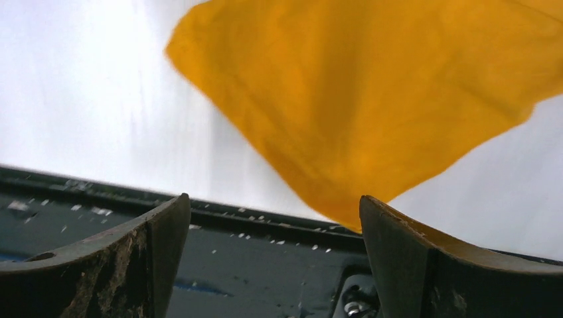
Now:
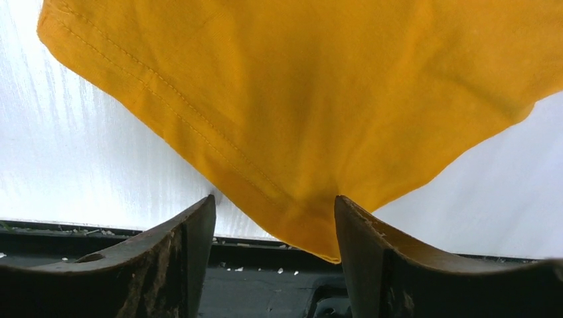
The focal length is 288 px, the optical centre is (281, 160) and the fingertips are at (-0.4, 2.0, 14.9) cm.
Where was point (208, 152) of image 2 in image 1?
[266, 137]
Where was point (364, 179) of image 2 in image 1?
[387, 167]
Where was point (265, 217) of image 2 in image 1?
[307, 194]
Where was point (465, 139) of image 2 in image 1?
[474, 136]
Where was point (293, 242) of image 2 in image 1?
[327, 218]
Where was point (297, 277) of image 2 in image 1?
[329, 255]
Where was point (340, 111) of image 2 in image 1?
[368, 110]
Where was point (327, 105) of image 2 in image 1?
[358, 105]
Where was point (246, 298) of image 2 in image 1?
[284, 271]
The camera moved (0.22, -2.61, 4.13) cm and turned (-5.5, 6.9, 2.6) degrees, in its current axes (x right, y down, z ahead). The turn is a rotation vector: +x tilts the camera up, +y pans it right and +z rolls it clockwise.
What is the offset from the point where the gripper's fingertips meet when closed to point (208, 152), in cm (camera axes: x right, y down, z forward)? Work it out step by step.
Same point in image 1: (266, 137)
Lens distortion: small
Without the rotation = (266, 137) rotated by (5.5, -6.9, -2.6) degrees = (229, 110)
Parallax in y = 110 - 152 = -42 px
Pixels from centre = 110 - 160 = -50 px
Depth = (focal length · move down - pixels from centre · move ahead) / parallax = (288 · (-2.61) - (-50) · 4.13) / (-42) = (-751.68 - (-206.5)) / (-42) = -545.18 / (-42) = 13.0 cm
Right of the camera = (x - centre x) · depth / focal length = (208 - 281) · 13.0 / 288 = -3.3 cm
Down from the camera = (y - centre y) · depth / focal length = (152 - 160) · 13.0 / 288 = -0.4 cm
From the fingertips = (right, down, depth) - fingertips = (-3.3, -0.4, 13.0) - (-0.4, 2.0, 14.9) = (-2.9, -2.4, -1.9) cm
Between the fingers? no
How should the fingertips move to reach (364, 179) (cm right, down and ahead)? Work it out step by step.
Same point in image 1: (387, 167)
Lens distortion: small
Without the rotation = (387, 167) rotated by (5.5, -6.9, -2.6) degrees = (349, 136)
Parallax in y = 136 - 179 = -43 px
Pixels from centre = 136 - 160 = -24 px
Depth = (focal length · move down - pixels from centre · move ahead) / parallax = (288 · (-2.61) - (-24) · 4.13) / (-43) = (-751.68 - (-99.12)) / (-43) = -652.56 / (-43) = 15.2 cm
Right of the camera = (x - centre x) · depth / focal length = (364 - 281) · 15.2 / 288 = 4.4 cm
Down from the camera = (y - centre y) · depth / focal length = (179 - 160) · 15.2 / 288 = 1.0 cm
From the fingertips = (right, down, depth) - fingertips = (4.4, 1.0, 15.2) - (-0.4, 2.0, 14.9) = (4.8, -1.0, 0.3) cm
Between the fingers? maybe
